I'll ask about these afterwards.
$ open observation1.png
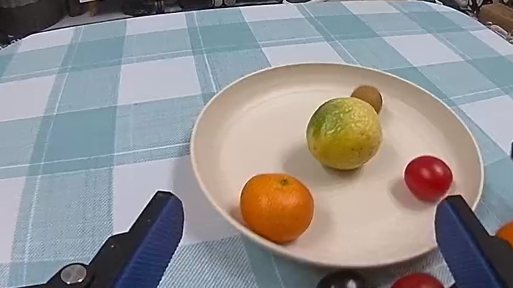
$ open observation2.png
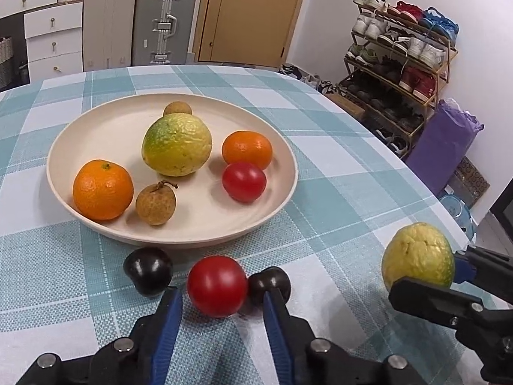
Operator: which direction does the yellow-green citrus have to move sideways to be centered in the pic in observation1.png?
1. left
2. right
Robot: 1.
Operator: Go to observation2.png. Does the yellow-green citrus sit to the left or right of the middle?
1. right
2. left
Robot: 2.
